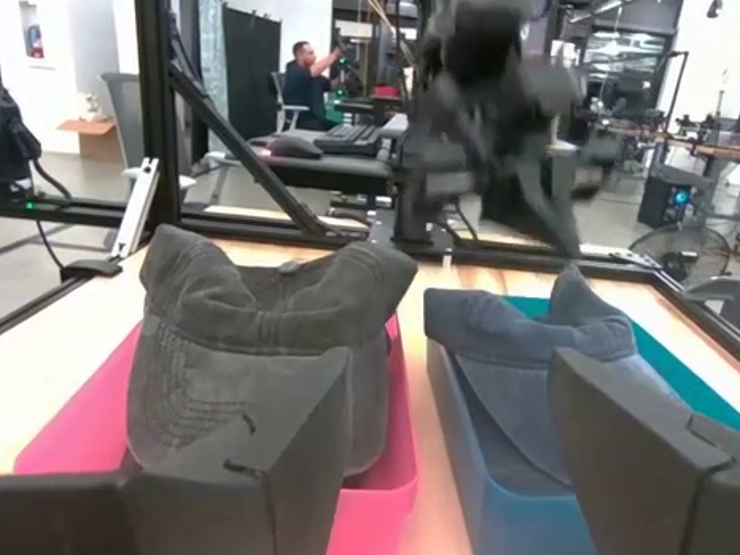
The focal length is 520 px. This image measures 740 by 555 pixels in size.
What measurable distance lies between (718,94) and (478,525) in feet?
15.404

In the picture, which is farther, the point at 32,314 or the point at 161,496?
the point at 32,314

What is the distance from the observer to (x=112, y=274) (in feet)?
2.025

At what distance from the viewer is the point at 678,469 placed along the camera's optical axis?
0.062 meters

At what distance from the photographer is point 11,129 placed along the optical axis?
0.767 metres

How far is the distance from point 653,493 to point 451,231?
0.754 meters

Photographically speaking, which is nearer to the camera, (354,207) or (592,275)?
(592,275)

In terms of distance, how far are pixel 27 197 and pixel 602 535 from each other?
0.946 metres

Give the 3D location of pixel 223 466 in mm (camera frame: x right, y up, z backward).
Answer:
(-16, -21, -59)

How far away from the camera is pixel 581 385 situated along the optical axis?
0.287 ft

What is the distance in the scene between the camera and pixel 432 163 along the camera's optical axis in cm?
36.8

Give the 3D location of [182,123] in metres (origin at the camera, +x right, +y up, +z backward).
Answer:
(-0.279, 0.231, -0.792)

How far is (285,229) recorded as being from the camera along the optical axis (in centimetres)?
79.3

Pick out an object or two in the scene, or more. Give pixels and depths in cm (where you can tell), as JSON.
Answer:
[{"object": "peak", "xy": [586, 291]}, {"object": "blue-grey hat", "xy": [540, 350]}, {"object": "blue bin", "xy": [688, 384], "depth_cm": 35.7}]

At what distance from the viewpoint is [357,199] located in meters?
1.103

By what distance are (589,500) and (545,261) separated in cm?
69.9

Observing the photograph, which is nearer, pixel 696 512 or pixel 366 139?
pixel 696 512

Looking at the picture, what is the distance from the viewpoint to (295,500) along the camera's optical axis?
69 mm
